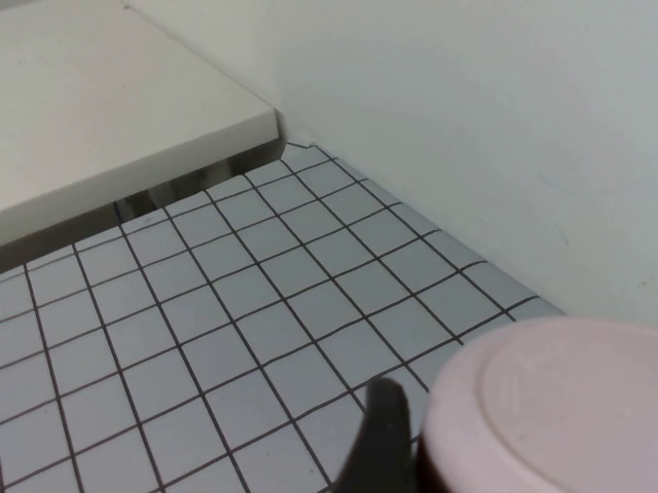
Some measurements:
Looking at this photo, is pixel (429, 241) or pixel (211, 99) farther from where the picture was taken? pixel (211, 99)
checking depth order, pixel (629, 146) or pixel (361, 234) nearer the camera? pixel (629, 146)
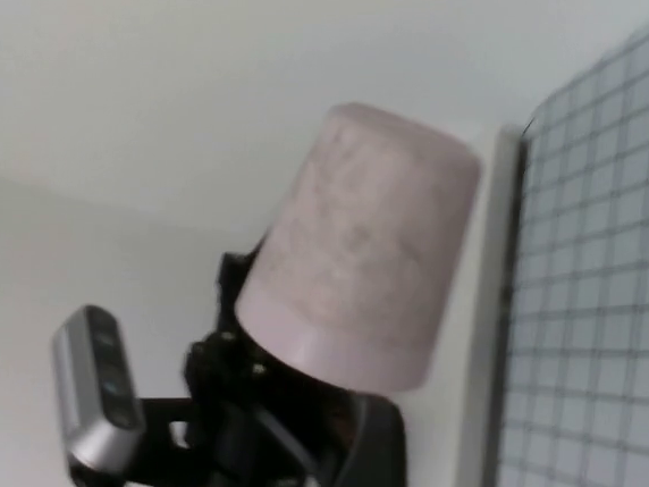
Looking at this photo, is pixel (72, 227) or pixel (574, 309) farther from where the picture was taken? pixel (72, 227)
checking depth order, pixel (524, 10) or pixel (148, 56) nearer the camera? pixel (524, 10)
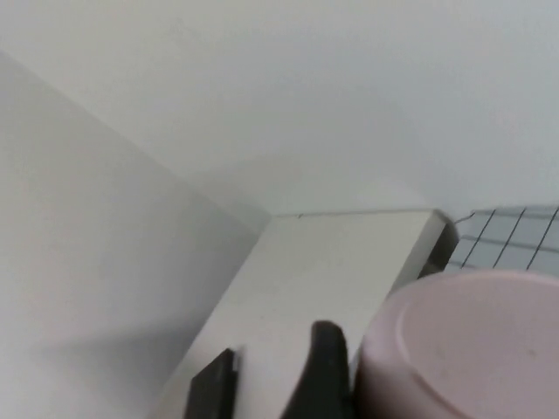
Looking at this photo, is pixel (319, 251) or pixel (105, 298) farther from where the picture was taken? pixel (105, 298)
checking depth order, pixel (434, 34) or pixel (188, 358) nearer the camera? pixel (434, 34)
